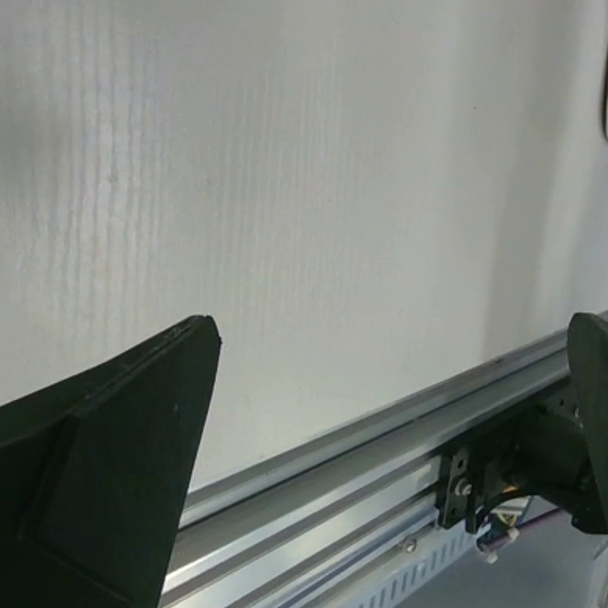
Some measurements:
Input: Is the rail seen at <346, 479> sitting left or right of the fingertips?
Output: I'm going with left.
Input: Along the direction of approach, how far does the rail seen at <346, 479> lie ahead of the tips? A rough figure will do.
Output: About 4 centimeters along the axis.
